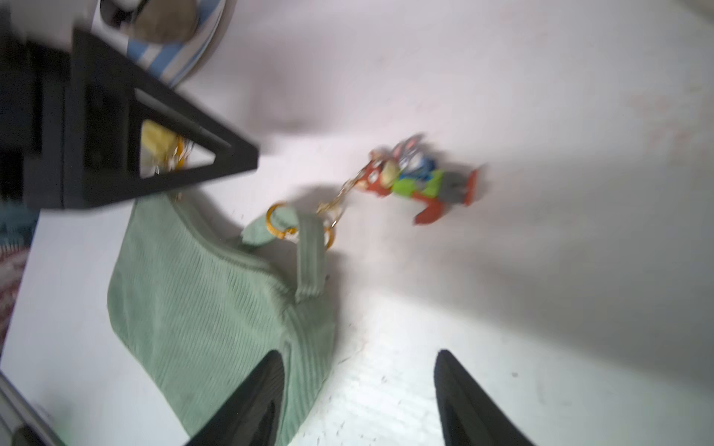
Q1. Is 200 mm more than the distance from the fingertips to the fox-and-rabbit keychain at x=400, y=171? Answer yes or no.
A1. yes

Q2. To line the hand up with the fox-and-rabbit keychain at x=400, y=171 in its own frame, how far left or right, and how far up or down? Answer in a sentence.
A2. The gripper should go 27 mm right and 40 mm up.

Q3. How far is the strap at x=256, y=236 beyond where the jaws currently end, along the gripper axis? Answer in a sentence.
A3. I'd say 127 mm.

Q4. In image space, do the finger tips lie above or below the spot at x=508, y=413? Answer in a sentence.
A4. In the photo, the finger tips are above the spot at x=508, y=413.

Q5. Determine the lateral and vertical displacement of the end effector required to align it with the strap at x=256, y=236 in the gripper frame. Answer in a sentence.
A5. The alignment correction needed for the strap at x=256, y=236 in the gripper frame is 90 mm left and 21 mm down.

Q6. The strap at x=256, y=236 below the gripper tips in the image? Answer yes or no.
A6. No.

